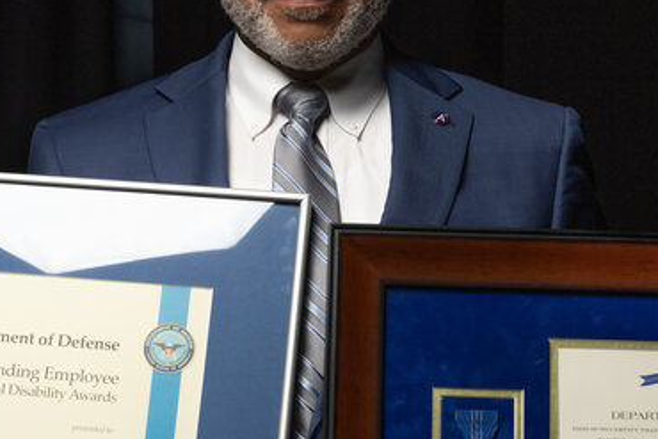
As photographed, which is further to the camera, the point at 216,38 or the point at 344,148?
the point at 216,38

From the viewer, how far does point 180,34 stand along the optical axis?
210 cm

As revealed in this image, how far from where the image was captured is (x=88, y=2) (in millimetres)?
2099

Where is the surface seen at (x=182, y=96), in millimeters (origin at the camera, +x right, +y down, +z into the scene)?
(-190, -158, 1544)

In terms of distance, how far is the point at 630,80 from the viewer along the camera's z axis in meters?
2.03

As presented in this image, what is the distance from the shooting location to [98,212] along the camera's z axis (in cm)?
122

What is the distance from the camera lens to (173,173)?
4.84 feet

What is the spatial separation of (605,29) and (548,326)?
976 millimetres

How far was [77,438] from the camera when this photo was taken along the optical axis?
116 centimetres

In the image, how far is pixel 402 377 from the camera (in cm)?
118

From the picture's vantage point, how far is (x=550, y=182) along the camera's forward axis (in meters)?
1.54

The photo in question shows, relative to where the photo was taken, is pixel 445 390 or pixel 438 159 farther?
pixel 438 159

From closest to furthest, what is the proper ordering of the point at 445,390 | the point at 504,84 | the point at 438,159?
the point at 445,390 < the point at 438,159 < the point at 504,84

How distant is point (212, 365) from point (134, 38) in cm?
121

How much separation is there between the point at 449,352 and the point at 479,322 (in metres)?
0.04

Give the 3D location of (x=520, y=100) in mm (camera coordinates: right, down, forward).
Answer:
(257, -159, 1610)

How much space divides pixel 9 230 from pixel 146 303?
16 centimetres

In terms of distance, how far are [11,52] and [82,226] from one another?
0.94 meters

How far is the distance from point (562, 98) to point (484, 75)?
0.17 m

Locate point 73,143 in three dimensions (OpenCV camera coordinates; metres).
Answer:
(-0.33, -0.10, 1.54)

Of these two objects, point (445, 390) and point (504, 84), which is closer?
point (445, 390)

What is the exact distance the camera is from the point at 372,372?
3.84 ft

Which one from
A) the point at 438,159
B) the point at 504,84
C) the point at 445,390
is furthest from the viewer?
the point at 504,84
